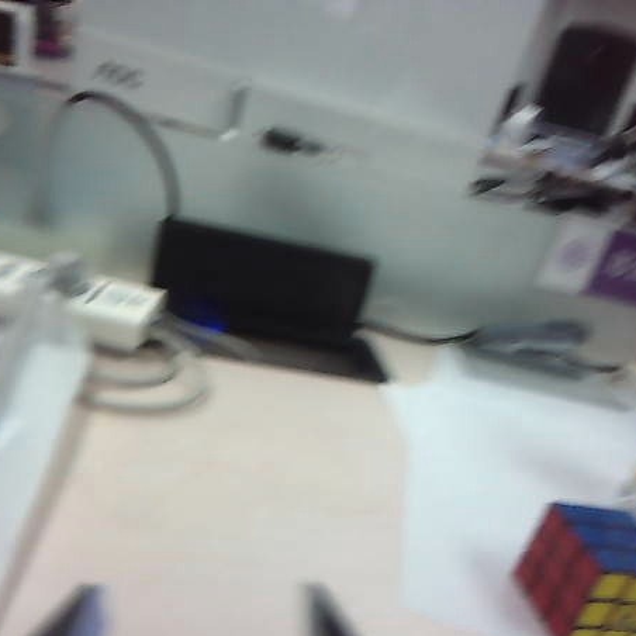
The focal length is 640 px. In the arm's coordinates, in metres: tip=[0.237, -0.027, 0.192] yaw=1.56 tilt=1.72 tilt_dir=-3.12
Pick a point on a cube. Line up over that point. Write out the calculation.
Cube: pixel (597, 577)
Where the gripper would land: below the image
Error right in the image ≈ 0.209 m
Error up in the image ≈ 0.197 m
Image right, in the arm's axes = (cos(yaw), sin(yaw)) = (cos(1.56), sin(1.56)) = (0.011, 1.000)
Image up, in the arm's axes = (-sin(yaw), cos(yaw)) = (-1.000, 0.011)
Move = error right × image right + error up × image up = 0.209 × (0.011, 1.000) + 0.197 × (-1.000, 0.011) = (-0.195, 0.211) m
Target = tip + move = (0.237, -0.027) + (-0.195, 0.211) = (0.042, 0.184) m
Length of the move = √((-0.195)² + 0.211²) = 0.287 m
Lined up already (within 0.02 m)? 0.287 ≥ 0.02, so no
